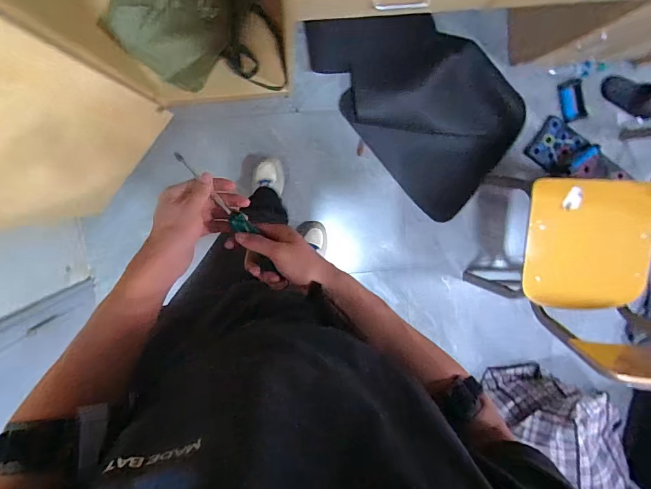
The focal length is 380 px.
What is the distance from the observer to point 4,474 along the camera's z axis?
285mm

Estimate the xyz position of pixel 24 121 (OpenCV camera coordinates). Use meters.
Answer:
(-0.515, -0.210, 0.658)

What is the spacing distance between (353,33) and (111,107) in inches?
31.34

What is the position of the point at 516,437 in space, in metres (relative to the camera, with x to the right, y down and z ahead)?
(0.650, 0.657, 1.306)

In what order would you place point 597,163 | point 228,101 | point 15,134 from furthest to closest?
1. point 597,163
2. point 228,101
3. point 15,134

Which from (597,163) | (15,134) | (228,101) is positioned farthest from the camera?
(597,163)

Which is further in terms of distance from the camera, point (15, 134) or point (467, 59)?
point (467, 59)

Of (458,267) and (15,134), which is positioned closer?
(15,134)

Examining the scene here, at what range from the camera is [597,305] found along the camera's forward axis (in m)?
1.359

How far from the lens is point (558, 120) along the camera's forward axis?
135.5cm

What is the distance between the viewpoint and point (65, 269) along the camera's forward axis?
1.231 m

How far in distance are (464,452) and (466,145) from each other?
48.10 inches

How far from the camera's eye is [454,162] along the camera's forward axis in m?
1.313

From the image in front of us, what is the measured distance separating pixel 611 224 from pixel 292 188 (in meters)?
1.010

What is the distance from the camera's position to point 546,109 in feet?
4.452

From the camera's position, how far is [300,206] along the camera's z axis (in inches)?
54.57

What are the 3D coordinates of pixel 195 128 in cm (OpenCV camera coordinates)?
(-43.2, -38.7, 128.1)

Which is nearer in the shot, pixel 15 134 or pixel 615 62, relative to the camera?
pixel 15 134

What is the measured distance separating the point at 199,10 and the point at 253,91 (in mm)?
262

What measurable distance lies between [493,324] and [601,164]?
69.1cm

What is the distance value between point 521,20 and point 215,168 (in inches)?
44.78

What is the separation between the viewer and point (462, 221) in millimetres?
1350

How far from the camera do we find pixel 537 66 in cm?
128.7
